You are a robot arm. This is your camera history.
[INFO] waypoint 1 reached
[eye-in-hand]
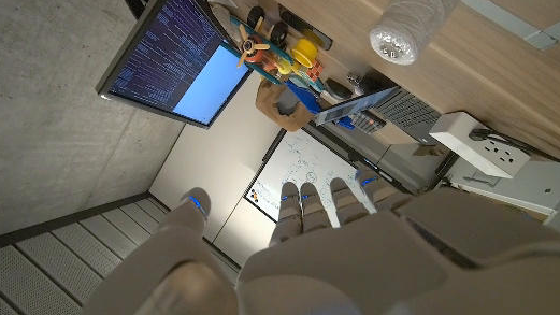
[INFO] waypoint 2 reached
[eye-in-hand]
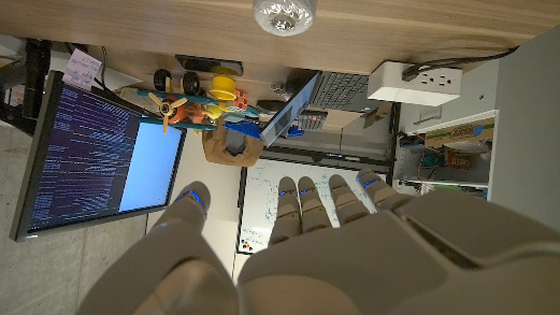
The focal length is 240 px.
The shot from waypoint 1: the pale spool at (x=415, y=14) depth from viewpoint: 8.2 inches.
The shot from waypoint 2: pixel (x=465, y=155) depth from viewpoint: 70.8 inches.
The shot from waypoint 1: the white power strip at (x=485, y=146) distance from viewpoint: 17.8 inches.
